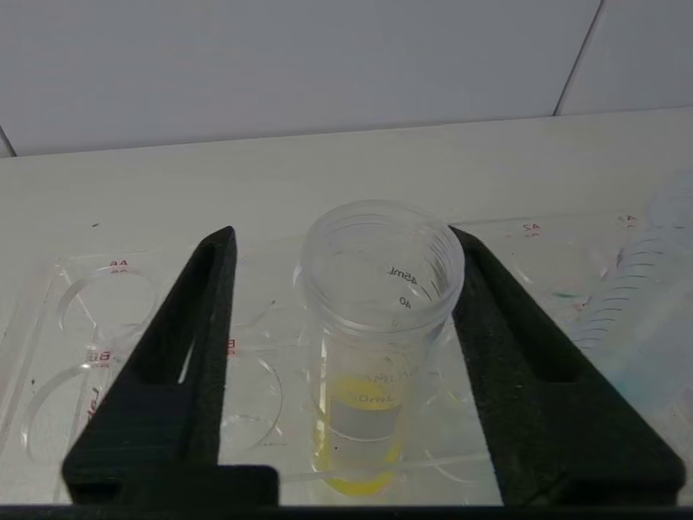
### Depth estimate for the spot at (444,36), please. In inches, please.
12.3

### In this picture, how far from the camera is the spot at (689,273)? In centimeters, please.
27.5

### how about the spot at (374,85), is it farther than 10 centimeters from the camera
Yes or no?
yes

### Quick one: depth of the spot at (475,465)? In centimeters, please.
19.3

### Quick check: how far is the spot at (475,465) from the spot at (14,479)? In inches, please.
7.3

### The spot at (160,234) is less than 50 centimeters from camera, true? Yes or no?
yes

